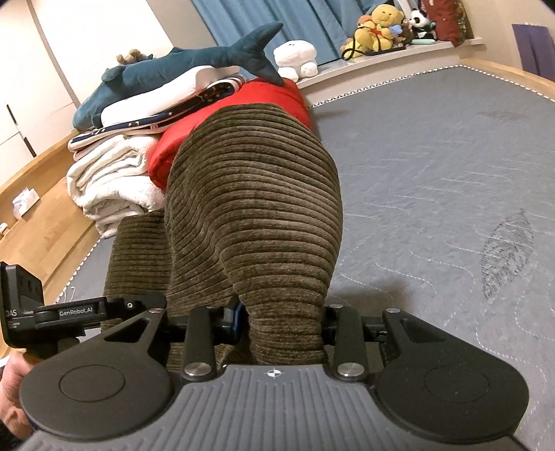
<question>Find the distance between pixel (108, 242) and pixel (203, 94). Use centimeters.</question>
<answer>82.1 cm</answer>
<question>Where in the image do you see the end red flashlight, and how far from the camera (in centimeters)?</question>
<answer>I'd need a view that shows the end red flashlight, and this one doesn't.</answer>
